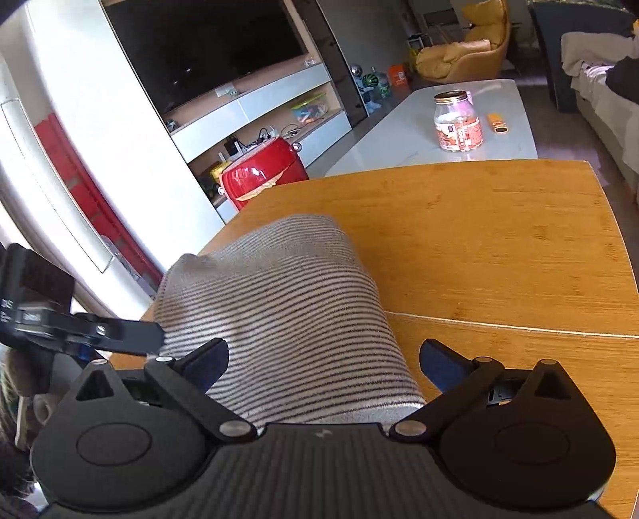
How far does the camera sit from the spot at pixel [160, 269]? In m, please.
1.648 m

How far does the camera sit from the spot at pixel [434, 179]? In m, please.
0.351 m

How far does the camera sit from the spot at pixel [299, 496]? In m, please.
0.041 m

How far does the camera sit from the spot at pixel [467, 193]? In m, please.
0.302 m

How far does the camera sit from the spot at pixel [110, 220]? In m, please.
1.404 m

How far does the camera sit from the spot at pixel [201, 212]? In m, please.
1.636 m

